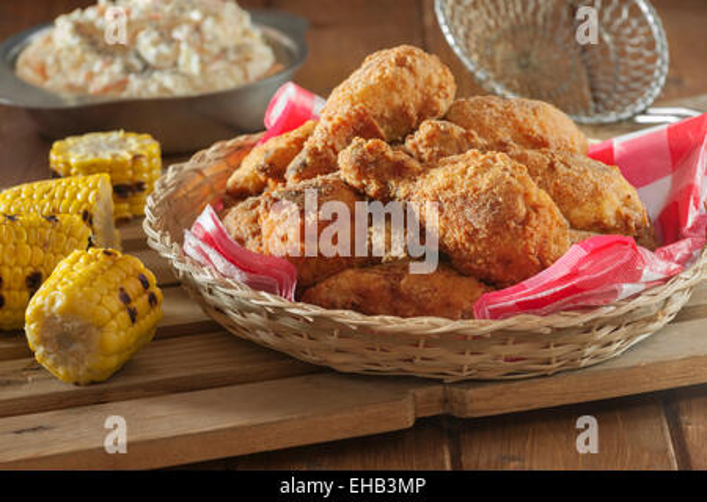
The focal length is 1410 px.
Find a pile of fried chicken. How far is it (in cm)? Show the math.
Location: (443, 162)
Edge pixels: (230, 184), (635, 191)
Size in pixels = sqrt((635 - 230)^2 + (191 - 184)^2) = 405 px
Actual size ≈ 21.2 cm
Distance from the camera = focal length * actual size / size in pixels = 1410 * 21.2 / 405 = 73.8 cm
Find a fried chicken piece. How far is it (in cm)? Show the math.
Location: (468, 208)
Edge pixels: (344, 151), (564, 252)
Size in pixels = sqrt((564 - 344)^2 + (252 - 151)^2) = 242 px
Actual size ≈ 11.9 cm
Distance from the camera = focal length * actual size / size in pixels = 1410 * 11.9 / 242 = 69.3 cm
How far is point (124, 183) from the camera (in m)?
0.917
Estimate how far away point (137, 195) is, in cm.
92.2
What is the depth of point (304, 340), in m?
0.700
